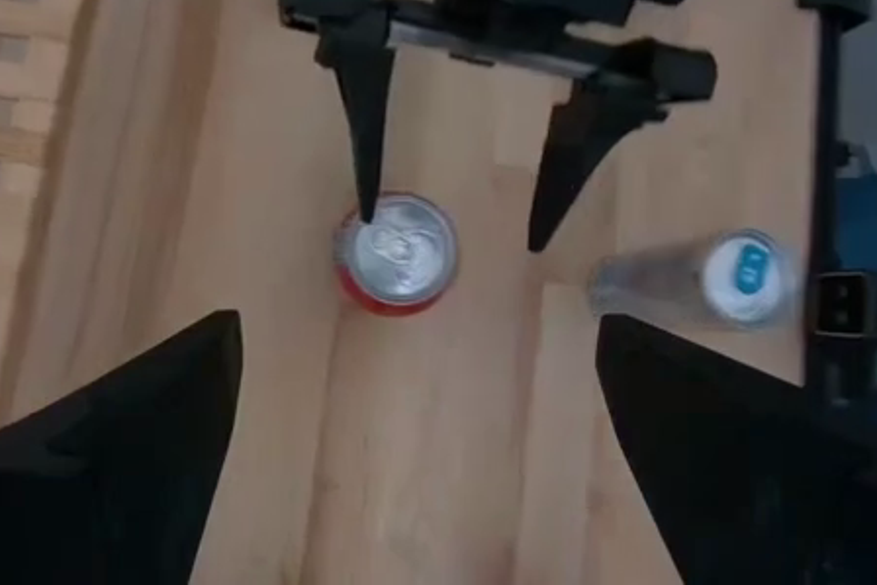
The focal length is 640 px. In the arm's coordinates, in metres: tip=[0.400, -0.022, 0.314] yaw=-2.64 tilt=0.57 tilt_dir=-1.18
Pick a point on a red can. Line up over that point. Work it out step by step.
Red can: at (398, 253)
Going straight down, the gripper lands at: (360, 372)
Offset right in the image ≈ 0.012 m
Offset up in the image ≈ 0.056 m
Image right, in the arm's axes = (cos(yaw), sin(yaw)) = (cos(-2.64), sin(-2.64)) = (-0.877, -0.481)
Image up, in the arm's axes = (-sin(yaw), cos(yaw)) = (0.481, -0.877)
Move = offset right × image right + offset up × image up = 0.012 × (-0.877, -0.481) + 0.056 × (0.481, -0.877) = (0.016, -0.055) m
Target = tip + move = (0.400, -0.022) + (0.016, -0.055) = (0.416, -0.077) m
Distance to move = √(0.016² + (-0.055)²) = 0.057 m
Lined up before the move (within 0.02 m)? 0.057 ≥ 0.02, so no
